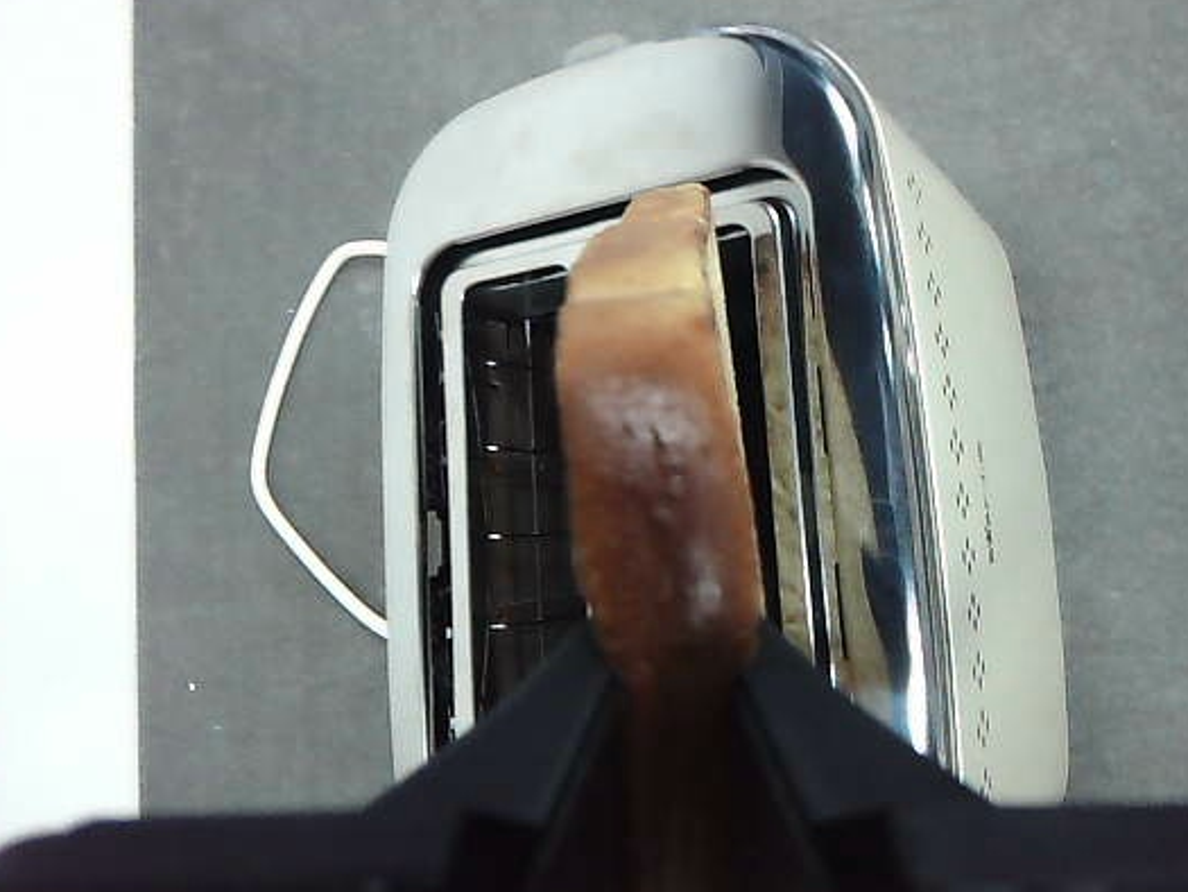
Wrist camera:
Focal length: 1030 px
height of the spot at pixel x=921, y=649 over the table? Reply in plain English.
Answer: Its height is 17.9 centimeters.
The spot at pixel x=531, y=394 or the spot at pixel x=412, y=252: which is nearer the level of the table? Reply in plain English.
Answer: The spot at pixel x=531, y=394 is lower.
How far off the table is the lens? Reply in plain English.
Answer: The camera is at 40.1 centimeters.
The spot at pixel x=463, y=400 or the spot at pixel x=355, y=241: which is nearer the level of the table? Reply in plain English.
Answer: The spot at pixel x=355, y=241 is lower.
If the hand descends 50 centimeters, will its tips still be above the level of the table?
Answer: No
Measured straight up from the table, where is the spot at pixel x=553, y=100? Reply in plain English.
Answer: Its height is 17.9 centimeters.
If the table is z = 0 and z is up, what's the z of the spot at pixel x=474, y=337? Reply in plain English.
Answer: Its height is 17.1 centimeters.
